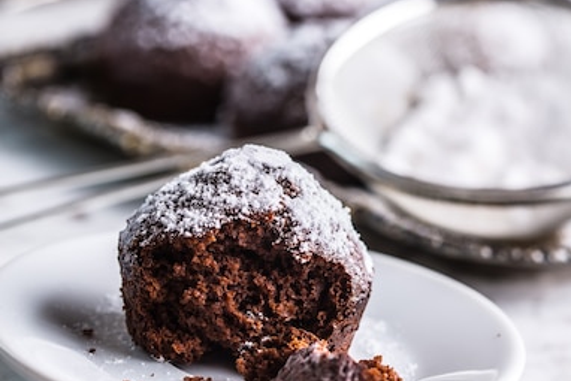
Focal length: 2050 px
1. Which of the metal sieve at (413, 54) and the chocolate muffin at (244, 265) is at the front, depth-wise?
The chocolate muffin.
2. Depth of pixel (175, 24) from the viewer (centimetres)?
Approx. 73.3 cm.
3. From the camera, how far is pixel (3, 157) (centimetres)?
Approx. 72.5 cm.
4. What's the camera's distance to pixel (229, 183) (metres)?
Approx. 0.541 m.
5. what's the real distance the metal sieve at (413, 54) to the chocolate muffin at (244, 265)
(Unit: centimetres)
Approx. 19.6 cm.
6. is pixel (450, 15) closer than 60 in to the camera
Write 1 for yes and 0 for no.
1
